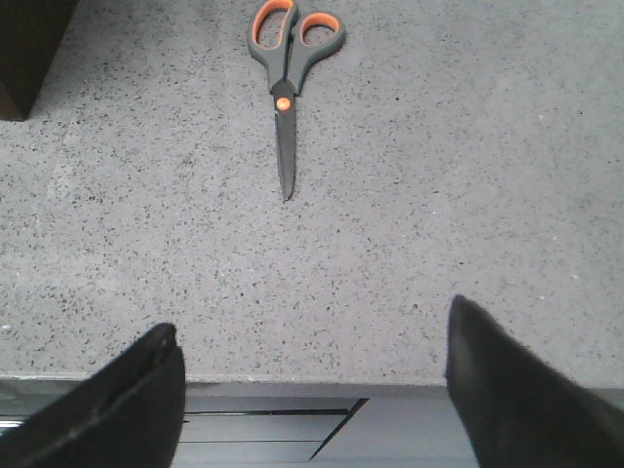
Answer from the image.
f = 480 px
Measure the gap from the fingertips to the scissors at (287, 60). About 308 millimetres.
